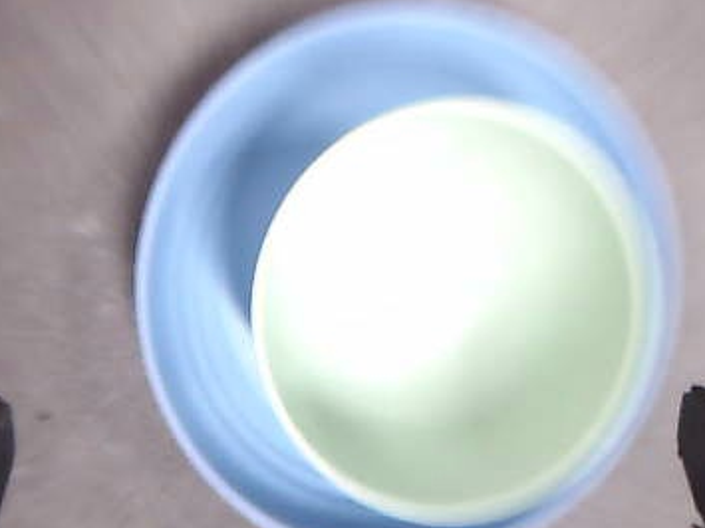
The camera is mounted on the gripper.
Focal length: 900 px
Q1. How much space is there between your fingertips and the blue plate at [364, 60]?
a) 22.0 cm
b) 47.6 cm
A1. a)

